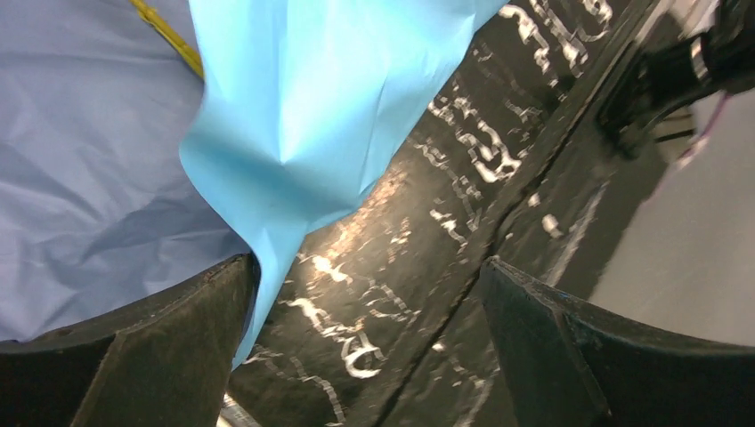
the light blue paper @ (328, 70) offset from fingertips along pointing direction: 7 cm
the light blue paper @ (328, 70) left or right of hand: Left
